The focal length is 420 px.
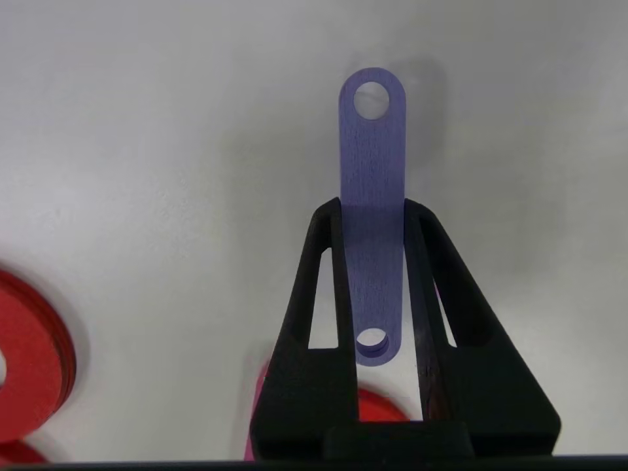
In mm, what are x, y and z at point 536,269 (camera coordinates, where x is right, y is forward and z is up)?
(78, 142, -12)

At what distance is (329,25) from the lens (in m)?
0.13

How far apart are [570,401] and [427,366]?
111 mm

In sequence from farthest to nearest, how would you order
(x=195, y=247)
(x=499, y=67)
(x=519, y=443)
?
1. (x=195, y=247)
2. (x=499, y=67)
3. (x=519, y=443)

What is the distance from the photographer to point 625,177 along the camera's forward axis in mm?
131

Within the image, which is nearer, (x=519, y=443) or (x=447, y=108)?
(x=519, y=443)

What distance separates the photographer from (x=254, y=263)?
149mm

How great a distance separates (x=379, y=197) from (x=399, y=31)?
0.05 meters

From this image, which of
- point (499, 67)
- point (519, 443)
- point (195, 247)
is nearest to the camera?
point (519, 443)

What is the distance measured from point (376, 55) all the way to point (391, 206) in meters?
0.05

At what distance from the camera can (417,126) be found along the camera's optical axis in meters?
0.13

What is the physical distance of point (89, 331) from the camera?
16.2cm

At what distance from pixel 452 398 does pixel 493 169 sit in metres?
0.09

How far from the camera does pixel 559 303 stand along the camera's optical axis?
145 millimetres

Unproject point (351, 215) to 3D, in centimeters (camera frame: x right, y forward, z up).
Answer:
(1.1, 11.7, 0.6)

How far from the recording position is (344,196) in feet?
0.38

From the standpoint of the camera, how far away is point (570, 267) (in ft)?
0.46

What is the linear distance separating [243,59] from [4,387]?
14.6cm

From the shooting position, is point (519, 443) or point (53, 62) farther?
point (53, 62)

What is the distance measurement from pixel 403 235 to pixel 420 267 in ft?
0.07

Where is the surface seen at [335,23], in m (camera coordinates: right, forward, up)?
(0.007, 0.126, 0.064)

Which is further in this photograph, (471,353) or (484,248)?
(484,248)

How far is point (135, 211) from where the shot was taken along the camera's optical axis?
0.15 m
